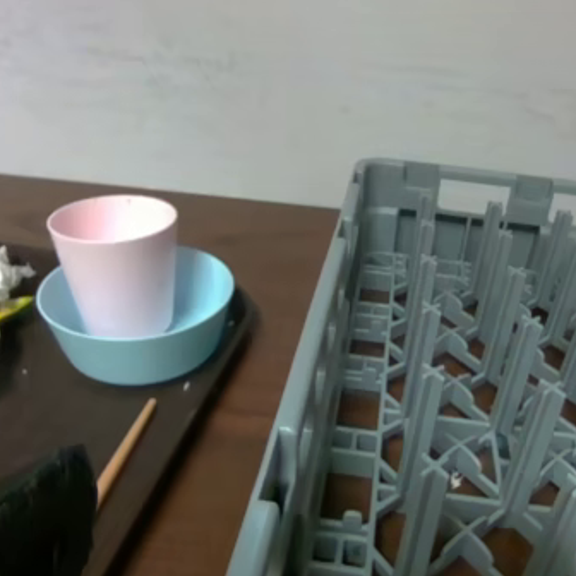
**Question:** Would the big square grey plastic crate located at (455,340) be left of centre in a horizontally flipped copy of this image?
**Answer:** yes

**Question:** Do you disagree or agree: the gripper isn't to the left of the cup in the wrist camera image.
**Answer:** agree

